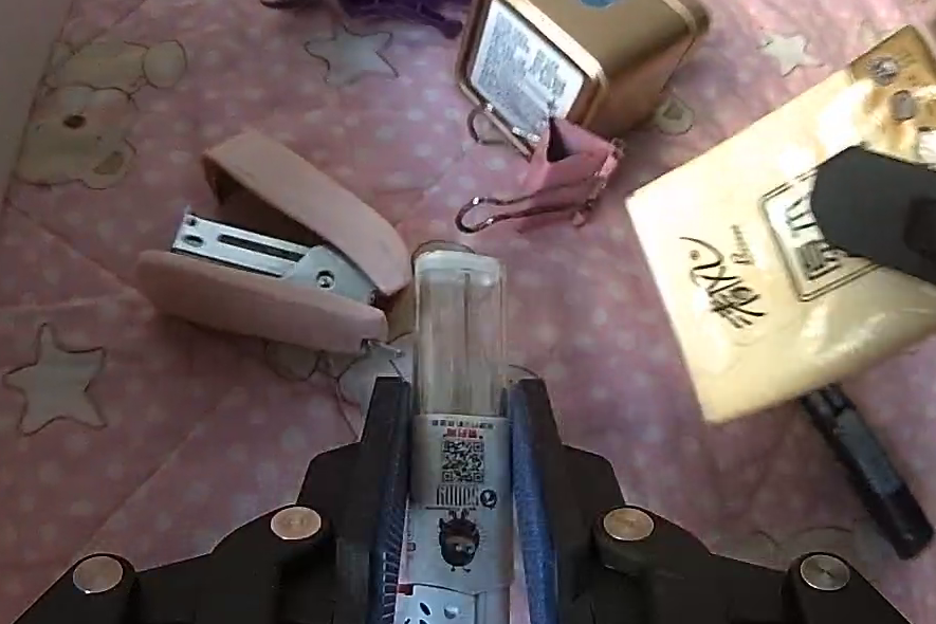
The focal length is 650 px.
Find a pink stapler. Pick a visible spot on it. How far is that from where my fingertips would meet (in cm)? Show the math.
Where the fingertips would meet: at (452, 398), depth ≈ 13.1 cm
Pink stapler: at (294, 260), depth ≈ 14.1 cm
Ahead = object depth - fingertip depth = 14.1 - 13.1 = 1.0 cm
Right of the fingertips ≈ -3.5 cm
Down from the fingertips ≈ -2.8 cm
Straight-line distance = √(ahead² + right² + down²) = √(1.0² + (-3.5)² + (-2.8)²) = 4.6 cm
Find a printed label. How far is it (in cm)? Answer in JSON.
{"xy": [517, 70], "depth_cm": 17.1}
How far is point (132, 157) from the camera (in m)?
0.166
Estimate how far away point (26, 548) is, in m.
0.112
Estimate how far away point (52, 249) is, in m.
0.149
